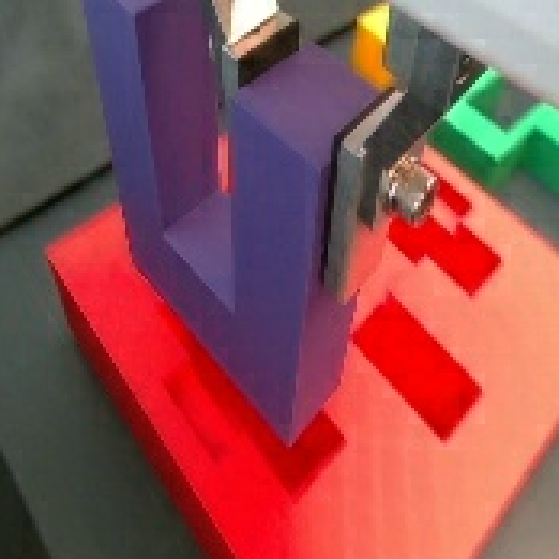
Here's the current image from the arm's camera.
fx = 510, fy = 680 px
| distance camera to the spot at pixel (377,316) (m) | 0.290 |
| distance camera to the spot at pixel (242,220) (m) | 0.147 |
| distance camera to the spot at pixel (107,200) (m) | 0.376 |
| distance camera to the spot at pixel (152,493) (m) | 0.260 |
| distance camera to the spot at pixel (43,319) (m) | 0.315 |
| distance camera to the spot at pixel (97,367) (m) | 0.281 |
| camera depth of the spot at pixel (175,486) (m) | 0.237 |
